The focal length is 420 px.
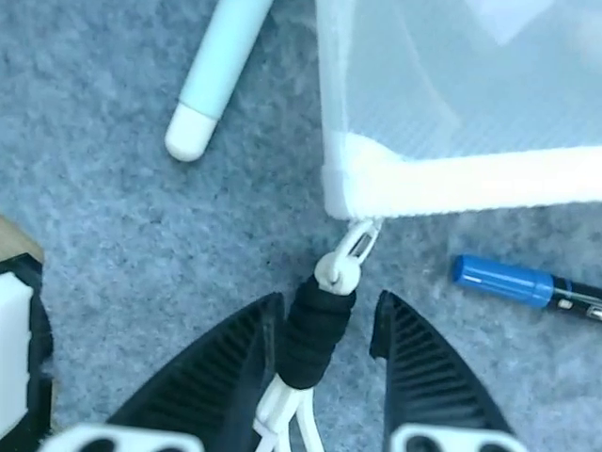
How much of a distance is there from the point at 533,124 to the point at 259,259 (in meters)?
0.088

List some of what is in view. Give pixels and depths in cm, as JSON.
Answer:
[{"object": "pouch", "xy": [451, 121], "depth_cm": 11.9}, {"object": "light blue pen", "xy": [221, 66], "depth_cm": 11.3}]

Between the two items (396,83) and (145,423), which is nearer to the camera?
(145,423)

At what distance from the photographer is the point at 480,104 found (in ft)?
0.387

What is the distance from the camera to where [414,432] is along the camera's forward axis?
0.076m

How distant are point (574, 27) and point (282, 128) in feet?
0.269

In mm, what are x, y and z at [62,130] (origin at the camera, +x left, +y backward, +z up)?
(76, -129, 29)

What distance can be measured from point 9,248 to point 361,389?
124 millimetres

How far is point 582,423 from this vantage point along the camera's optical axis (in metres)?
0.134

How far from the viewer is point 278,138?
0.408 feet

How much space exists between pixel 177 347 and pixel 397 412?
0.086 meters

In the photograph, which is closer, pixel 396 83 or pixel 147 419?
pixel 147 419

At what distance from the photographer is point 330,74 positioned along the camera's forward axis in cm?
11.8

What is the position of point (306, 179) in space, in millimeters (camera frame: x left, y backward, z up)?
(2, -126, 14)

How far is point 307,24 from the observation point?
0.386ft

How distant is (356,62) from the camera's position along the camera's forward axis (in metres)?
0.117

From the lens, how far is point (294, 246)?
0.430 feet
